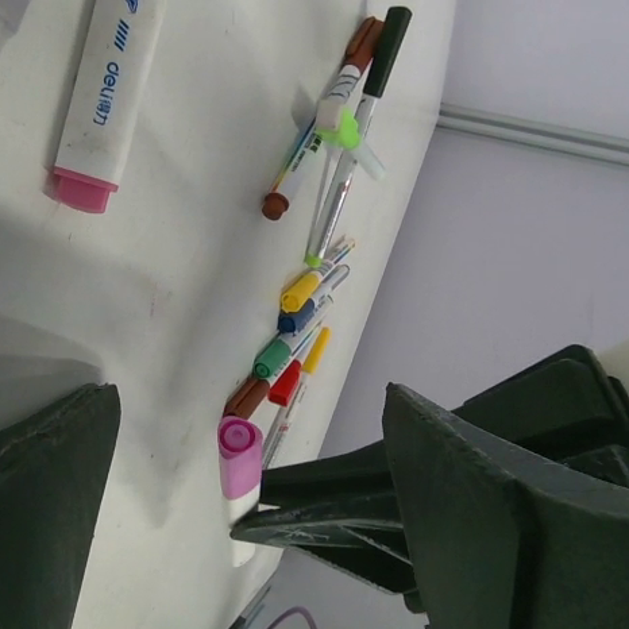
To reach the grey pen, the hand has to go right.
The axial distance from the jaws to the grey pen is 7.5 inches.
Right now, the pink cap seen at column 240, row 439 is 0.5 inches from the gripper tips.
